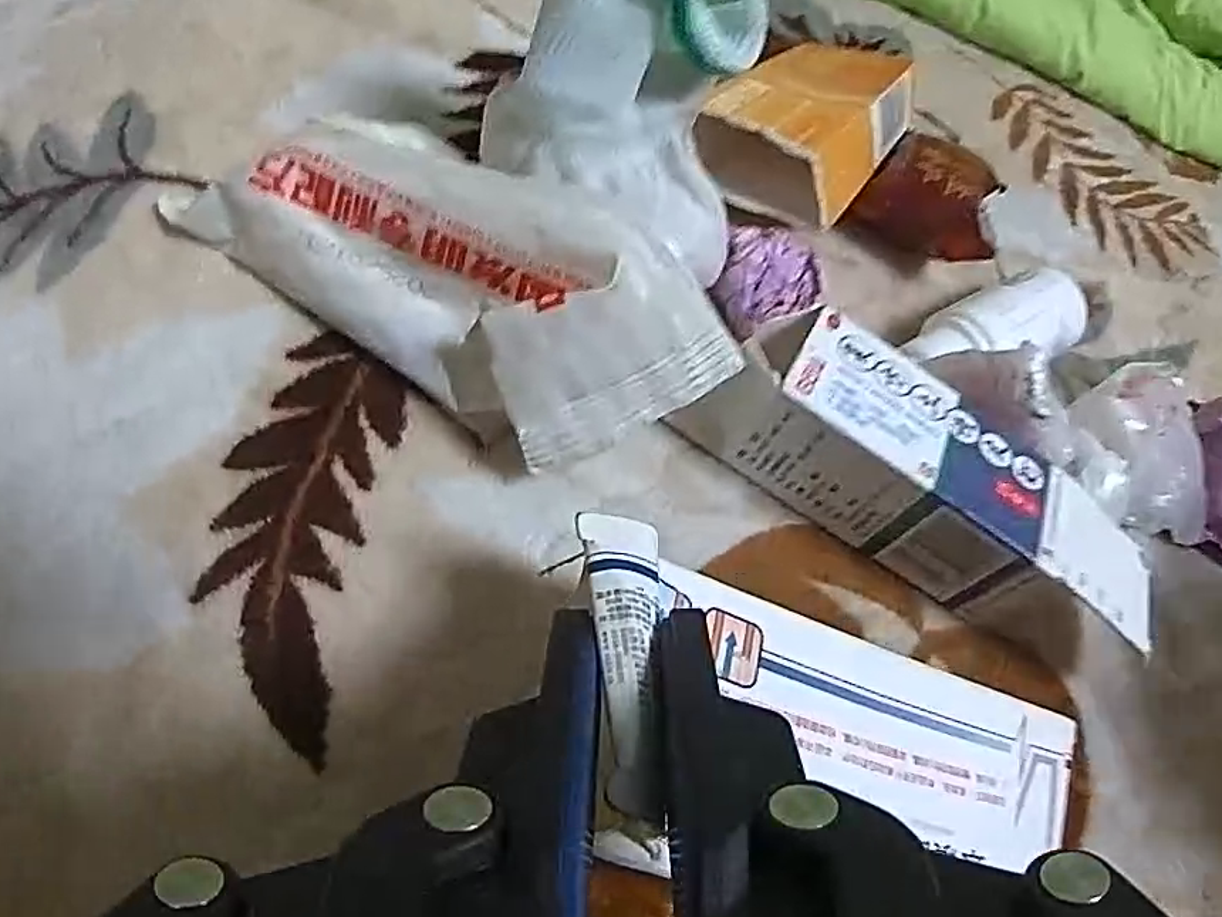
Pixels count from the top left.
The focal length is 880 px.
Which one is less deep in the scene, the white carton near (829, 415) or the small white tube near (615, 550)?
The small white tube.
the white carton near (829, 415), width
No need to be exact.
Best guess: 4 cm.
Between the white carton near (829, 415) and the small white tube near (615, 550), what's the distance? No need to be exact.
I'd say 6 cm.
